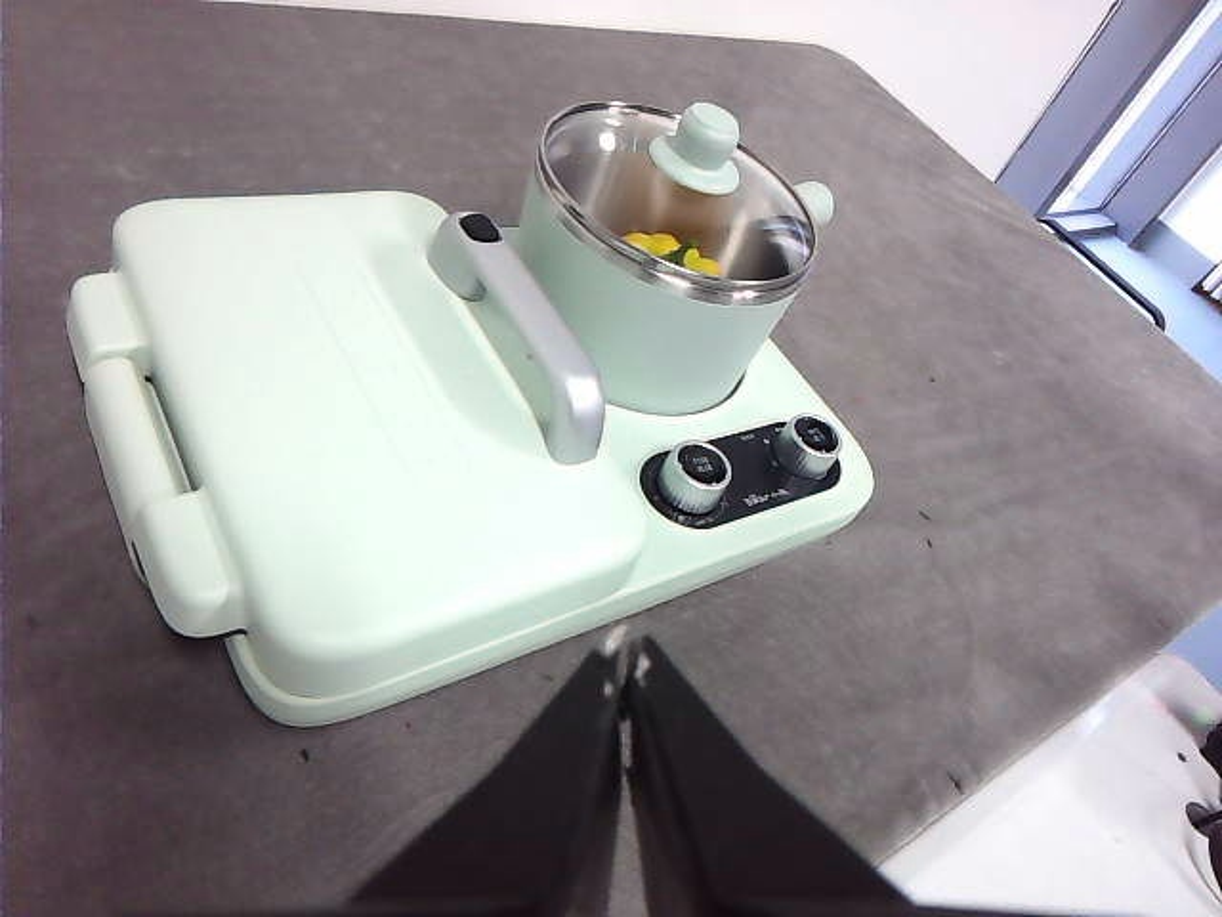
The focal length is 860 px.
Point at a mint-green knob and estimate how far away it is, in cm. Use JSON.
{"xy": [697, 151], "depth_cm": 42.7}
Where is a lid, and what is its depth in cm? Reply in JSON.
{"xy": [655, 186], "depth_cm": 45.5}
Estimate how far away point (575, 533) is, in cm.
35.8
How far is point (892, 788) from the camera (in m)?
0.435
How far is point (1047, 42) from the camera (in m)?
1.405
